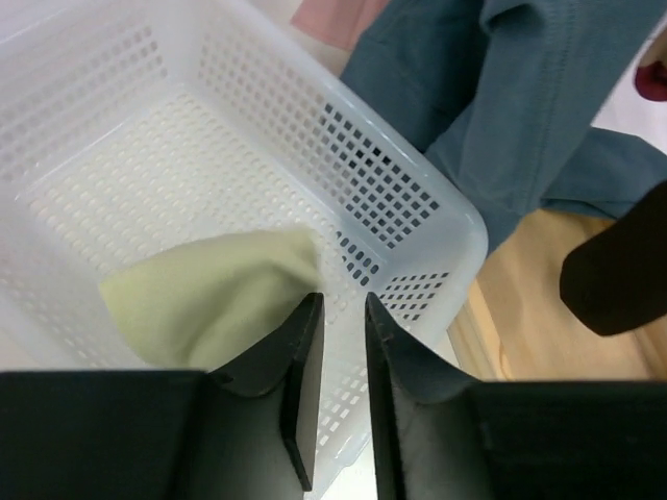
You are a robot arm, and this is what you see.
1. How much lateral travel brings the tool tip in line with the dark brown sock? Report lengths in cm. Tell me briefly.
The TCP must translate sideways to align with the dark brown sock, by 23.3cm right.
2. Would moving the gripper 8cm in its pointing direction leave it still before the dark brown sock?
yes
